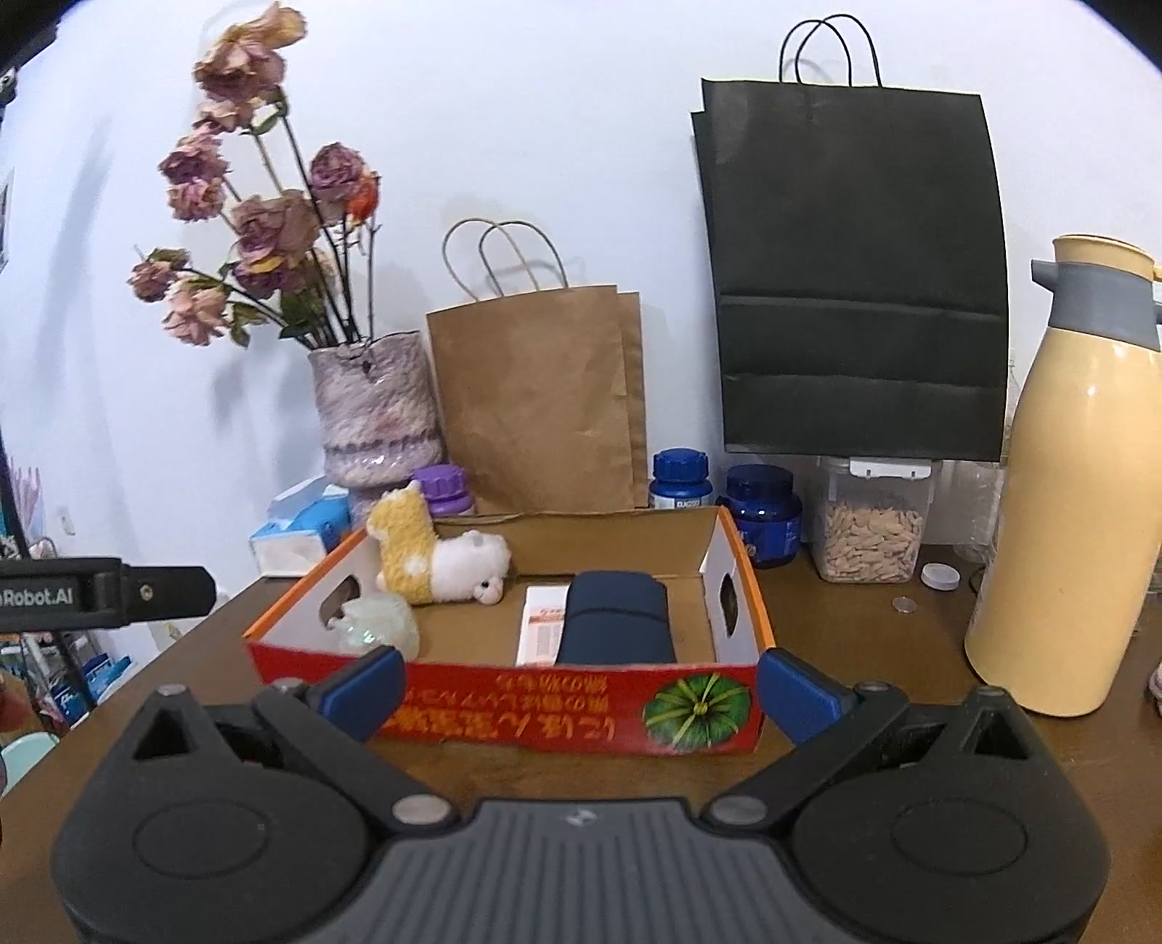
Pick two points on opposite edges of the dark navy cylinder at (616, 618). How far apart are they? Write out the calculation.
True size ~ 6.7 cm
Endpoints: (564, 618), (668, 618)
Size in the image = 668 - 564 = 104 px
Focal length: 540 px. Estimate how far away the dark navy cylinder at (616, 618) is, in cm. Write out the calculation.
Depth = focal length * true size / size in the image = 540 * 6.7 / 104 = 34.8 cm
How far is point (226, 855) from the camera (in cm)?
3.9
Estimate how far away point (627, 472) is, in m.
0.495
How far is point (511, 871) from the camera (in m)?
0.045
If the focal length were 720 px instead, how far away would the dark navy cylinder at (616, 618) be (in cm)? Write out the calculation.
Depth = focal length * true size / size in the image = 720 * 6.7 / 104 = 46.4 cm
